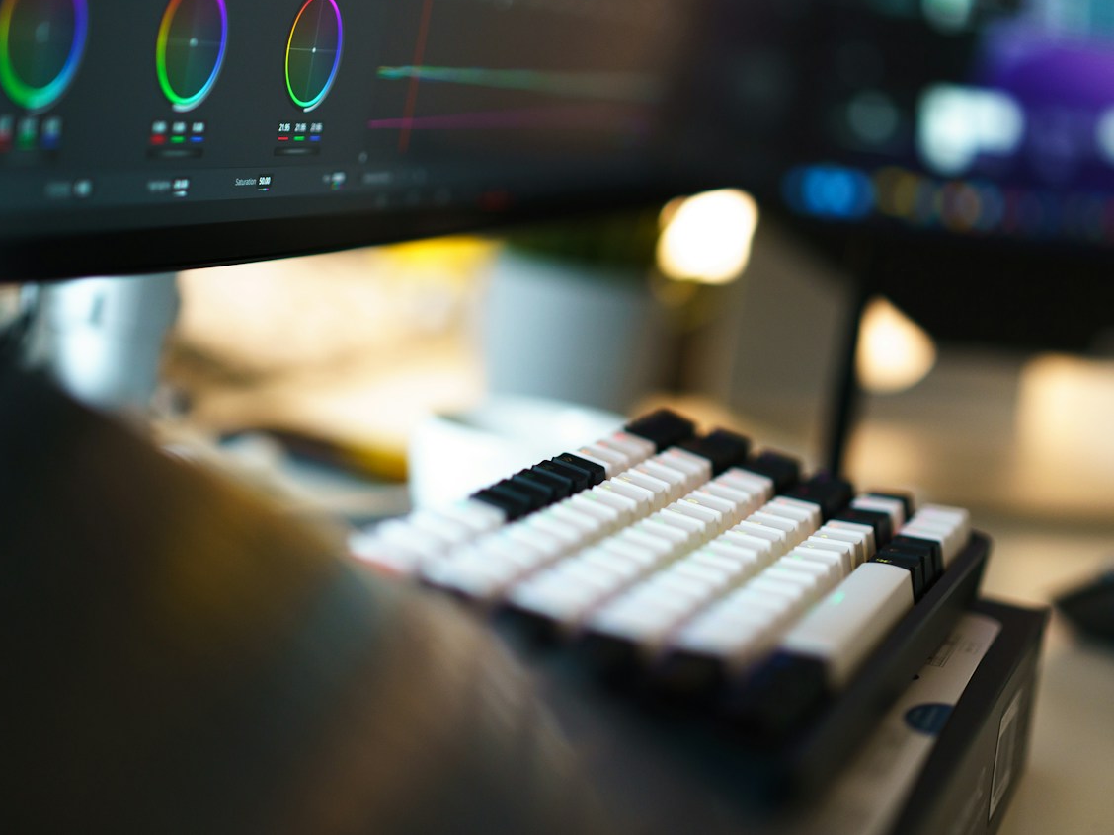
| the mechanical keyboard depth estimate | 20.0 inches |
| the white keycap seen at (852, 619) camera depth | 20.3 inches |
